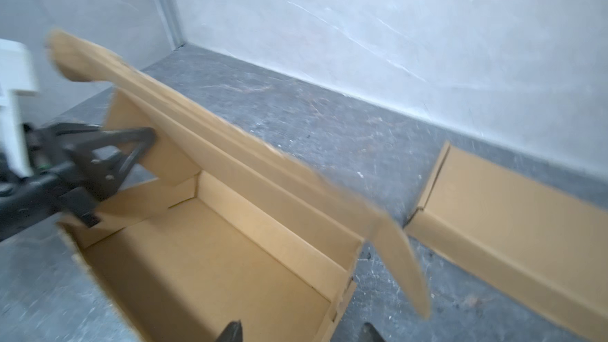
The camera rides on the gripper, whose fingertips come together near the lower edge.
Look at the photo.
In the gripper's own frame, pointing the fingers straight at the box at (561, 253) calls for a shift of 32.5 centimeters to the right and 9.6 centimeters down.
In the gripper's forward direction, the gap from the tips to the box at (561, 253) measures 16.2 centimeters.
